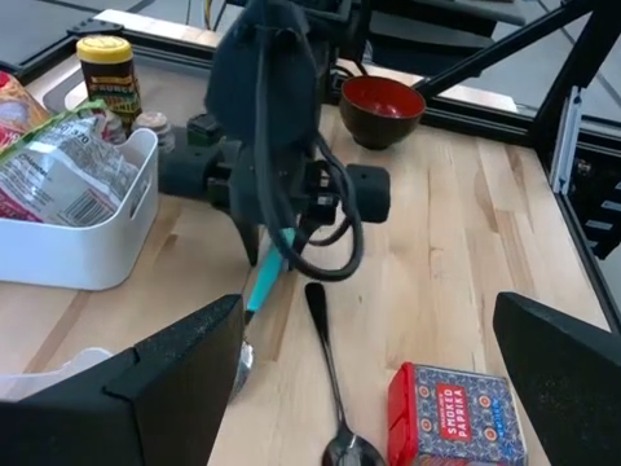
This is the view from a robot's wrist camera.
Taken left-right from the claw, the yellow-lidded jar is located 9.3 inches to the left.
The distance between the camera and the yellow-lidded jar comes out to 16.0 inches.
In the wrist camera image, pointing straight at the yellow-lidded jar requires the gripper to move up.
